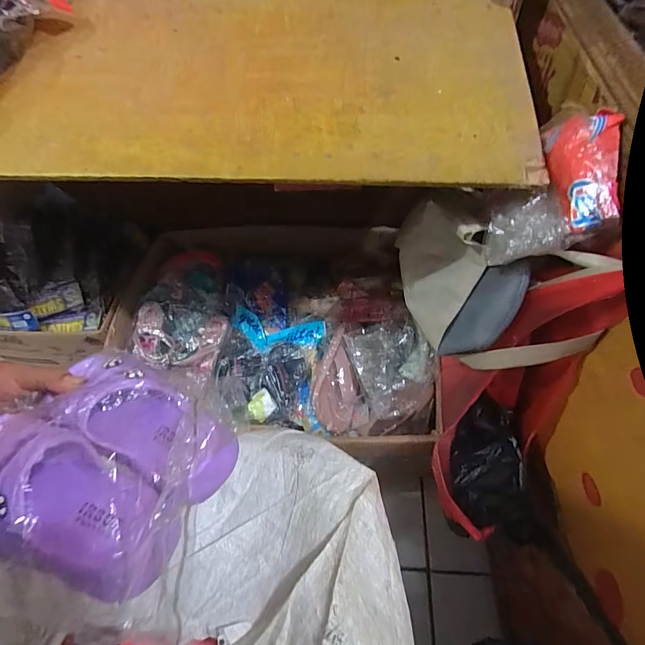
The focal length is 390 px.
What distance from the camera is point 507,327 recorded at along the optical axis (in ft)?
1.488

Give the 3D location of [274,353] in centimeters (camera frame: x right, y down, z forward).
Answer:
(-9.4, 6.0, 75.6)

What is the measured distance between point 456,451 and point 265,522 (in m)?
0.277

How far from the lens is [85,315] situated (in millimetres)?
775

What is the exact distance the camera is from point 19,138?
0.441 metres

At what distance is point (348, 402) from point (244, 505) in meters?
0.298

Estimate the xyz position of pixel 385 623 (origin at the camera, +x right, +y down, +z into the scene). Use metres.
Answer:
(0.058, 0.275, 0.354)

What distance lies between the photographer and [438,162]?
1.321ft

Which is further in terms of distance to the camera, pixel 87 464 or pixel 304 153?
pixel 304 153

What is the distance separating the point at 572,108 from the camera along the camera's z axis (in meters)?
0.390

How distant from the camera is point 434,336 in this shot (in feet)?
1.693

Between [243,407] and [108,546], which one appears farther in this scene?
[243,407]

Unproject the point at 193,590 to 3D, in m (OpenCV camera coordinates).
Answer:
(-0.137, 0.284, 0.412)

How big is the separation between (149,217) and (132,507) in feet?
2.340

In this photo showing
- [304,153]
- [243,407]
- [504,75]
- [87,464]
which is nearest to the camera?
[87,464]

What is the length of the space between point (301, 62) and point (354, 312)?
1.450 ft

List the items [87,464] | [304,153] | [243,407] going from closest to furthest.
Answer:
[87,464], [304,153], [243,407]

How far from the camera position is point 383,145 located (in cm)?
41.8

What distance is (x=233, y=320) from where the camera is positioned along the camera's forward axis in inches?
31.17

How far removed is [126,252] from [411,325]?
0.643 meters

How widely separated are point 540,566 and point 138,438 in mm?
582

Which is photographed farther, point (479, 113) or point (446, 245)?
point (446, 245)

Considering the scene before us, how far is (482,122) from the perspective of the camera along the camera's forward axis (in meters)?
0.433
